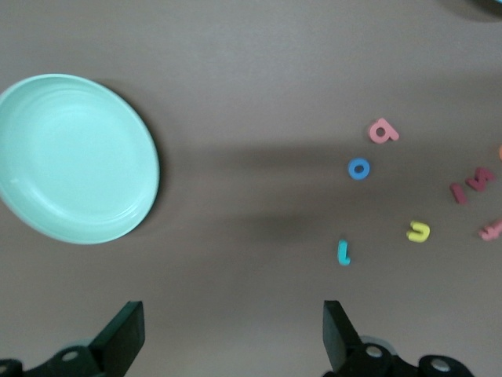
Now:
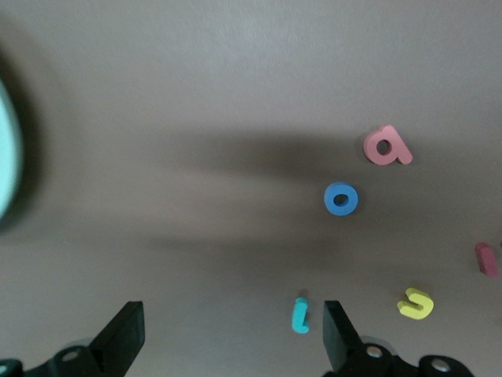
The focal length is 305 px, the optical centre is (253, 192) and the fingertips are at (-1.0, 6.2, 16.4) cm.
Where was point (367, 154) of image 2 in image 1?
[371, 138]
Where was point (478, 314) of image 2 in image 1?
[460, 232]
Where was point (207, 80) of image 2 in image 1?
[266, 108]
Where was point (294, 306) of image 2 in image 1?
[338, 246]
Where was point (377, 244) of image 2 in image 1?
[386, 194]
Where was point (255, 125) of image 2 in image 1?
[299, 131]
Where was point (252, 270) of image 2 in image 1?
[307, 226]
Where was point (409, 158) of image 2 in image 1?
[397, 136]
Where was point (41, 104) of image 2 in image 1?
[165, 139]
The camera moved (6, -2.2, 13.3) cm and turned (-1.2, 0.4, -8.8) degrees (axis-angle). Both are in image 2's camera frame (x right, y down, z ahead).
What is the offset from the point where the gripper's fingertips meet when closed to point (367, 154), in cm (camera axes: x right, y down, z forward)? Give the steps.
Same point in image 1: (371, 138)
Lens distortion: small
Without the rotation = (371, 138) rotated by (1.2, -0.4, 8.8) degrees = (376, 150)
Disparity in x = 376 - 367 = 9 px, too small to triangulate
Depth by eye ≈ 21.6 cm
Right of the camera = (x - centre x) × depth / focal length = (367 - 253) × 21.6 / 305 = 8.1 cm
Down from the camera = (y - centre y) × depth / focal length = (154 - 192) × 21.6 / 305 = -2.7 cm
Offset = (right, down, depth) - fingertips = (8.1, -2.7, 21.6) - (-1.0, 6.2, 16.4) = (9.1, -8.9, 5.2) cm
Would closing now pinch that exact spot? no
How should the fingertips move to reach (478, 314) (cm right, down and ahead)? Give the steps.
Same point in image 1: (460, 232)
Lens distortion: small
Without the rotation = (460, 232) rotated by (1.2, -0.4, 8.8) degrees = (448, 256)
Disparity in y = 256 - 314 = -58 px
Pixels from centre = 256 - 192 = 64 px
Depth = (focal length × move down - pixels from centre × move ahead) / disparity = (305 × (-2.2) - 64 × 13.3) / (-58) = (-671 - 851.2) / (-58) = -1522.2 / (-58) = 26.2 cm
Right of the camera ≈ 19.5 cm
Down from the camera ≈ 10.6 cm
Offset = (right, down, depth) - fingertips = (19.5, 10.6, 26.2) - (-1.0, 6.2, 16.4) = (20.5, 4.4, 9.8) cm
Would closing now pinch that exact spot? no
